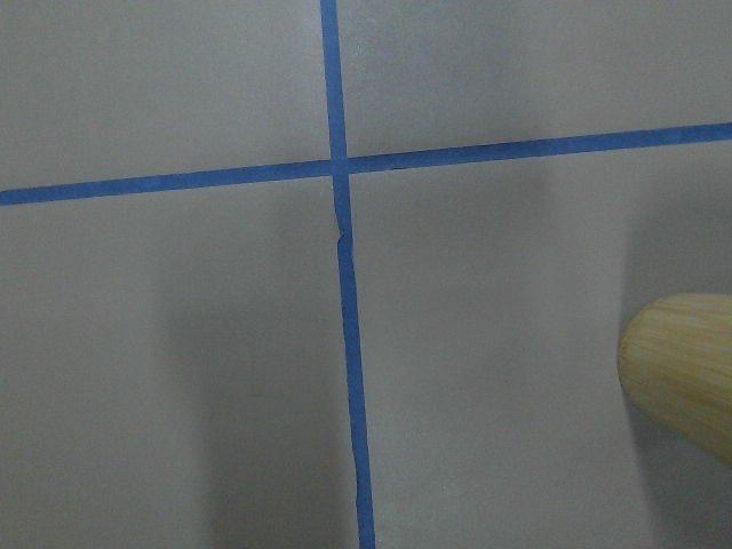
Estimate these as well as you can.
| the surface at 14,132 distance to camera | 34cm |
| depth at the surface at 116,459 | 34cm |
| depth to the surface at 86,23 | 34cm |
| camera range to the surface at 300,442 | 33cm |
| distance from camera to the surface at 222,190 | 33cm |
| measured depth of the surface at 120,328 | 34cm |
